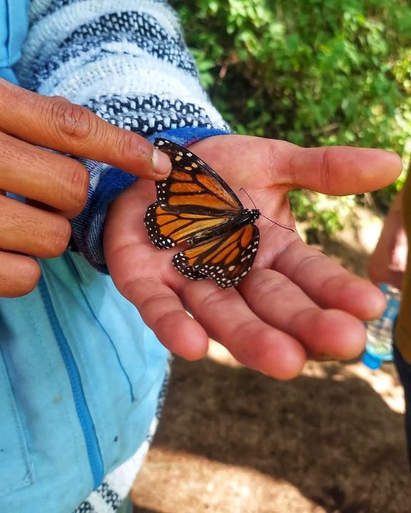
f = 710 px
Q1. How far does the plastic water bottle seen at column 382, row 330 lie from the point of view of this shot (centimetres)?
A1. About 108.8 cm from the camera.

